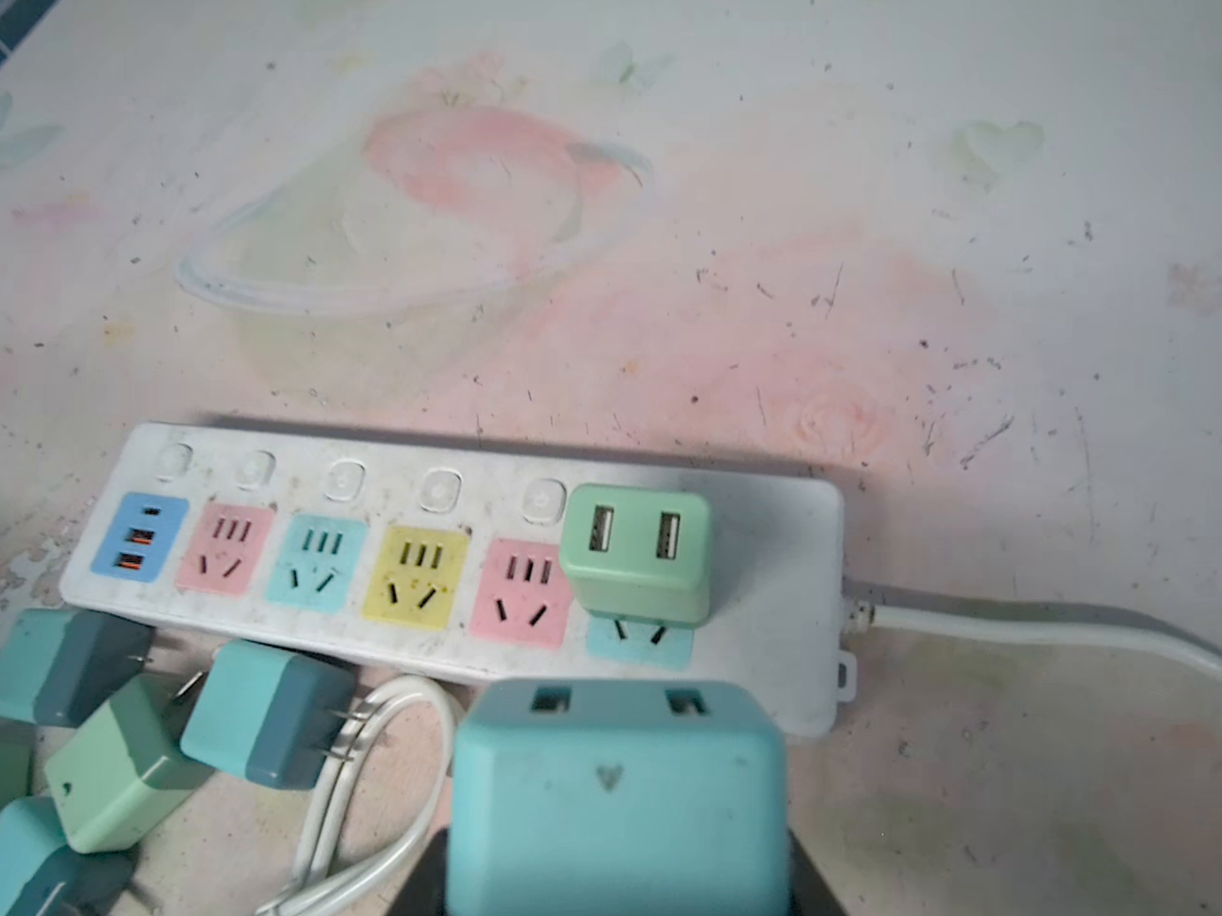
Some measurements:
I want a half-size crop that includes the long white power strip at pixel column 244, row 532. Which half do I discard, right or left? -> right
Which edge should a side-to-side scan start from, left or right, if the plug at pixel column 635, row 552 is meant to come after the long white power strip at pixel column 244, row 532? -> left
